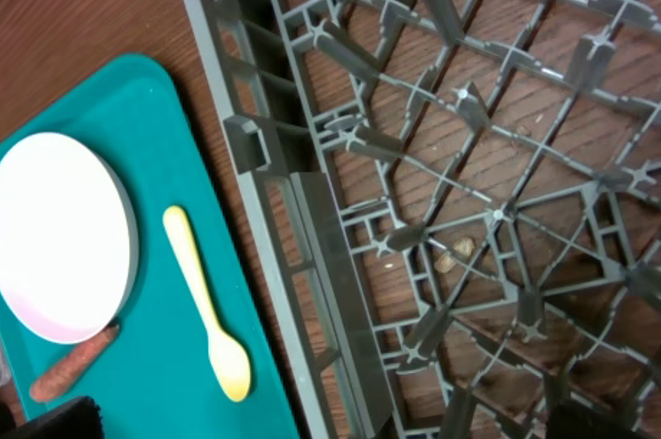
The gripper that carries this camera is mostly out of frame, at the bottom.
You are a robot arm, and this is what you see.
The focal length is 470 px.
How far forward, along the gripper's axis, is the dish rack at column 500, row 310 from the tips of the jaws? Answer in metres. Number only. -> 0.169
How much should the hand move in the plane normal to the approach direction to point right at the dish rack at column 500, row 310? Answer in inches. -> 4.2 right, then 3.0 down
